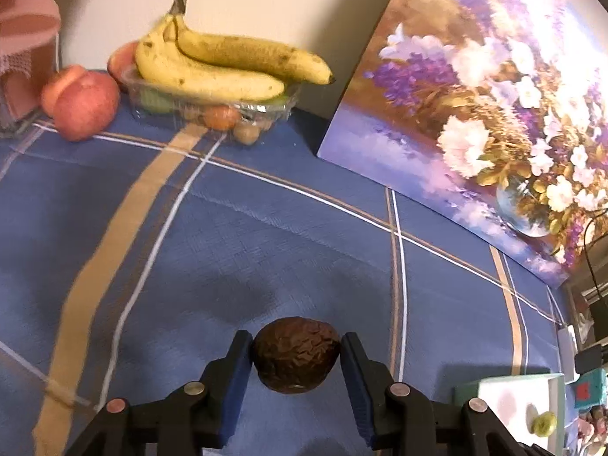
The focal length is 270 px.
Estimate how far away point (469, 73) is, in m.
0.176
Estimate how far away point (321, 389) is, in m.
0.168
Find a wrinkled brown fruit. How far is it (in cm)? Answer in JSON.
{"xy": [296, 361], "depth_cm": 10.3}
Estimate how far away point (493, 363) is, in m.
0.224
